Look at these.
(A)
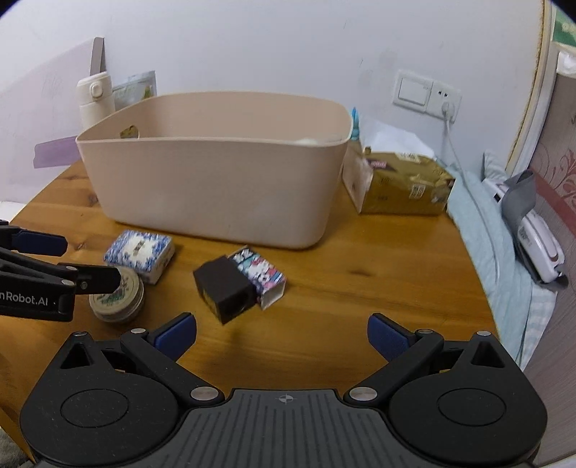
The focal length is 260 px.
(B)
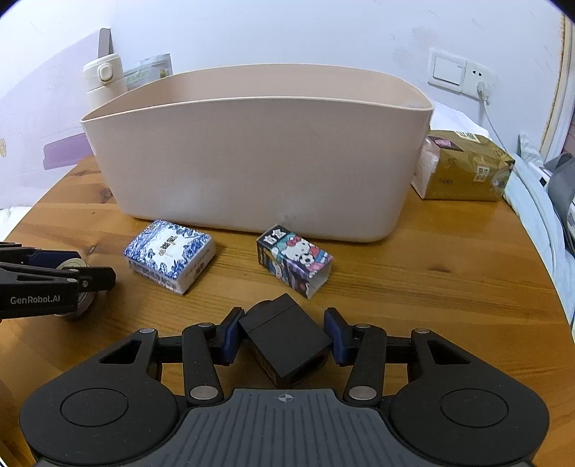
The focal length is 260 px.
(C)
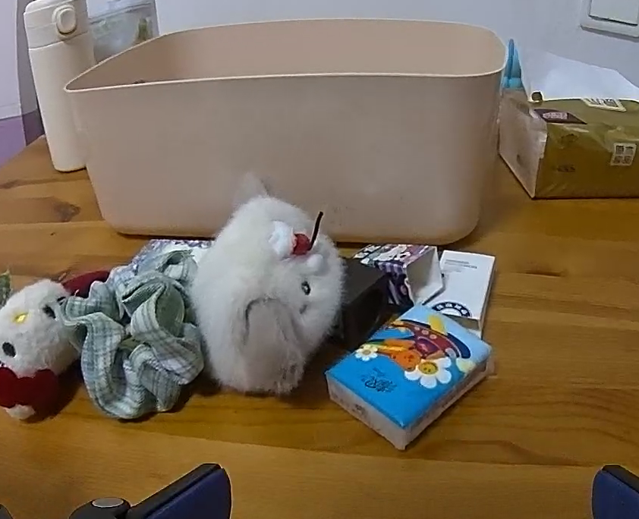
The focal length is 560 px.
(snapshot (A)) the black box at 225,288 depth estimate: 19.7 cm
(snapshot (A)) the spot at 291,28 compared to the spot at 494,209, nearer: the spot at 494,209
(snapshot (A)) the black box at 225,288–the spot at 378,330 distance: 11.8 cm
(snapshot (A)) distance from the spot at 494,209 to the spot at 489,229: 4.7 cm
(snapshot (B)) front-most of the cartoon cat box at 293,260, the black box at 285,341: the black box
